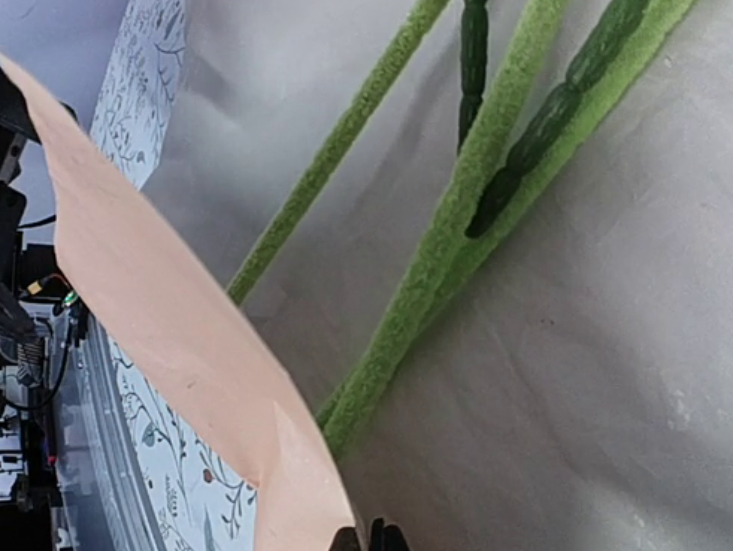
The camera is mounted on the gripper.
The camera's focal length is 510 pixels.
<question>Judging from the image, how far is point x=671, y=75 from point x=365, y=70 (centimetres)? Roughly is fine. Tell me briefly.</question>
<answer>My estimate is 9 cm.</answer>
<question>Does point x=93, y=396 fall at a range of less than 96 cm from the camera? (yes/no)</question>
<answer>Yes.</answer>
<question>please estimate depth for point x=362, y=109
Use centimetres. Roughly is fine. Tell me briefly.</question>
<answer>I'd say 13 cm.</answer>
